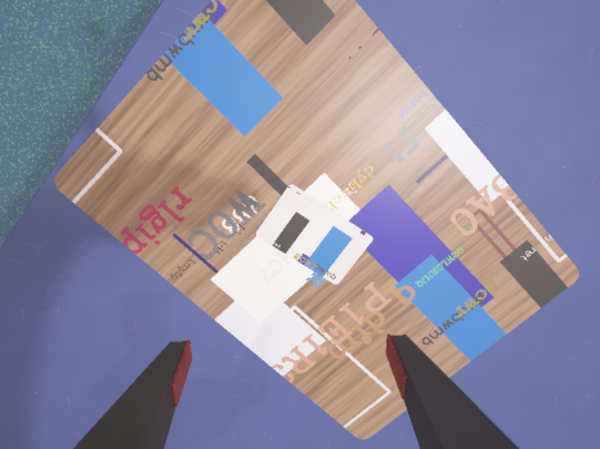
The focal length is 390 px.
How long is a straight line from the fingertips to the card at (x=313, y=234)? 18.1 centimetres
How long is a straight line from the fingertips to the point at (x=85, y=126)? 24.5 centimetres
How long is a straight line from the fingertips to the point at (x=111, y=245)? 23.3 centimetres
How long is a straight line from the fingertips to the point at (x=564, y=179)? 29.3 centimetres
